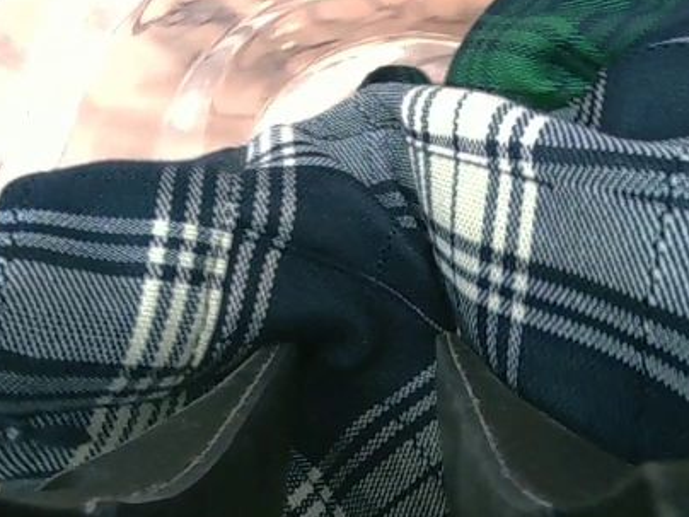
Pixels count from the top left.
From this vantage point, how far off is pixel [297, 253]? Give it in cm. 13 cm.
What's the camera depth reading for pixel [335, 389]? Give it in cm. 14 cm.
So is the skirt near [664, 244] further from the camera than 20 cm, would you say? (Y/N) N.
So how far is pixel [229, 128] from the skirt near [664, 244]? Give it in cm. 20 cm.
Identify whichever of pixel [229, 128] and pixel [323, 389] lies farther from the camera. Pixel [229, 128].
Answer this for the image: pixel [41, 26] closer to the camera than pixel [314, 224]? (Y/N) N.
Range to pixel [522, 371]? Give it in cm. 12 cm.
